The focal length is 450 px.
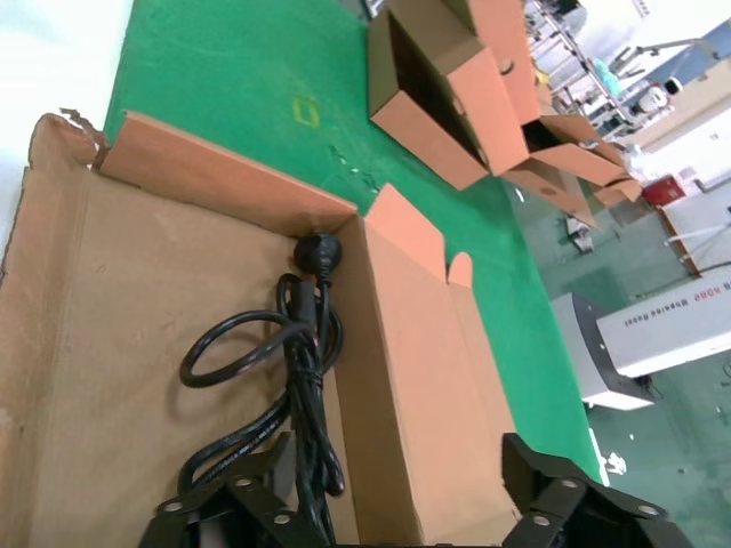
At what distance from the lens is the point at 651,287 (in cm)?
459.8

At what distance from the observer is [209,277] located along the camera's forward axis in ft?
0.97

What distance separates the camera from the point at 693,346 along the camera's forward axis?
6.388 feet

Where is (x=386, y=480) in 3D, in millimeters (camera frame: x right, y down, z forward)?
(12, 127, 278)

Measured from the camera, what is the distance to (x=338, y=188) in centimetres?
44.7

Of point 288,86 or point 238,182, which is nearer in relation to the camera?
point 238,182

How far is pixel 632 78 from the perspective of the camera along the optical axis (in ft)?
16.91

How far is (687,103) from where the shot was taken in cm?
552.3

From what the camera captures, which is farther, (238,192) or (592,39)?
(592,39)

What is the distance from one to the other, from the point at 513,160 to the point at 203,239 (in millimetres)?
424

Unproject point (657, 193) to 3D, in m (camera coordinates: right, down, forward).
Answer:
(3.946, -1.136, 6.042)

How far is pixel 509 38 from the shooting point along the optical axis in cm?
47.9

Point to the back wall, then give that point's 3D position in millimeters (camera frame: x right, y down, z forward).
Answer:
(393,501), at (16, 137, 270)

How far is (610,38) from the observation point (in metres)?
4.74

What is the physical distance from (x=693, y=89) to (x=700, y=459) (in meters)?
4.48

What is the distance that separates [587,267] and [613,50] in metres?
2.88

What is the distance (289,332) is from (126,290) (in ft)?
0.31
